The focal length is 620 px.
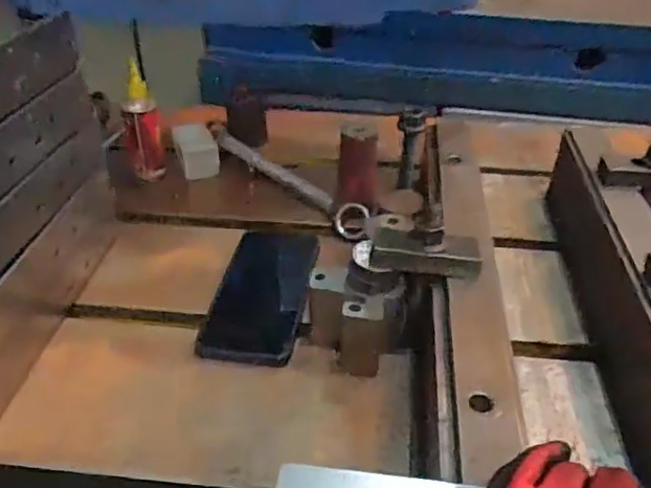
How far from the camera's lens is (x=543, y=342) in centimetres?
51.9

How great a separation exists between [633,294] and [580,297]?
10.6cm

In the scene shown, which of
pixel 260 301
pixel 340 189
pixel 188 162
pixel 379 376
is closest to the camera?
pixel 379 376

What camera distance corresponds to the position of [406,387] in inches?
18.45

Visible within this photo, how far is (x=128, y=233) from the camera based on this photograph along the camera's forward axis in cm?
62.3

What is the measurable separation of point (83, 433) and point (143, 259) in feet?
0.671

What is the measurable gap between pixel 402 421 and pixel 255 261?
0.202 metres

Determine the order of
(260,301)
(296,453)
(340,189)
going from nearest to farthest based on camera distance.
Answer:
(296,453), (260,301), (340,189)

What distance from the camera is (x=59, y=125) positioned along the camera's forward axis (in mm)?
496

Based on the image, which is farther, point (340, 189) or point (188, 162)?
point (188, 162)

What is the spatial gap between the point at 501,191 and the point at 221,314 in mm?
355

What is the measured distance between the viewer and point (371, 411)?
45.6 cm

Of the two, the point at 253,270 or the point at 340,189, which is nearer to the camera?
the point at 253,270

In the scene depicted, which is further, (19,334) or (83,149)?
(83,149)

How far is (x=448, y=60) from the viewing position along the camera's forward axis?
113.5cm

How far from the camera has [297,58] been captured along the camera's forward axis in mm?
1127

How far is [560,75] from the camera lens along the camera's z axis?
1.085m

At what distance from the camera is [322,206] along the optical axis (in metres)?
0.667

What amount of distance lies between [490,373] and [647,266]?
0.168 m

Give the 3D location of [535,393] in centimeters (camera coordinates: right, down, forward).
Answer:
(15.9, 11.3, 46.9)

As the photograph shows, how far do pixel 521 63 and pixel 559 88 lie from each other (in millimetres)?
80

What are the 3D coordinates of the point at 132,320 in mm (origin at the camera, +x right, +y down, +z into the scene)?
(-167, 67, 535)

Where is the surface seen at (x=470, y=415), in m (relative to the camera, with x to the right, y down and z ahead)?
(0.083, 0.098, 0.355)
